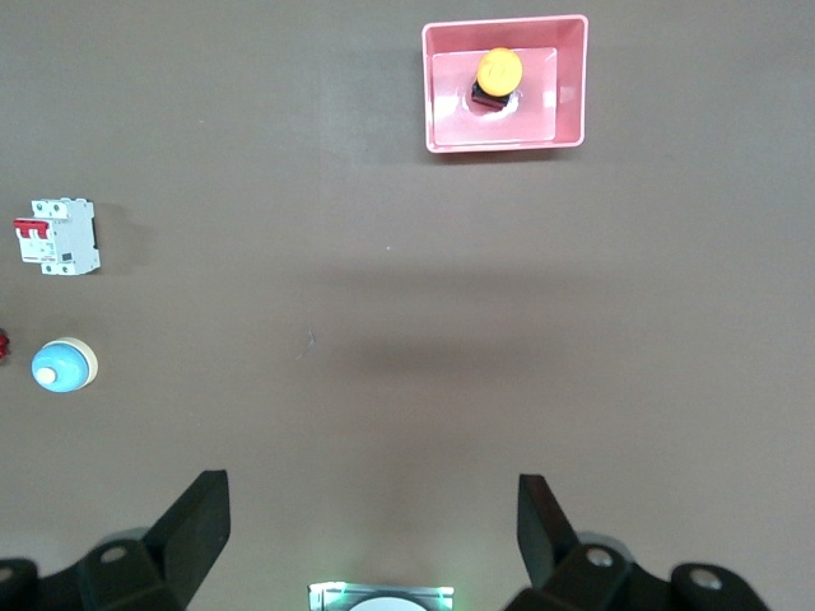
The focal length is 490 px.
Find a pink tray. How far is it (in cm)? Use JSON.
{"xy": [541, 117], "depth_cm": 50.8}
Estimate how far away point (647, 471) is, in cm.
61.2
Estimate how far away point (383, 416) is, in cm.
60.1
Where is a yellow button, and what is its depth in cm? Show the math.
Pixel: (499, 73)
Endpoints: (499, 47), (499, 96)
Span in the image = 96 - 47 = 49 px
True span ≈ 4.0 cm
Distance from the camera = focal length * true span / span in the image = 490 * 4.0 / 49 = 40.0 cm
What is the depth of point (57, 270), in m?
0.508
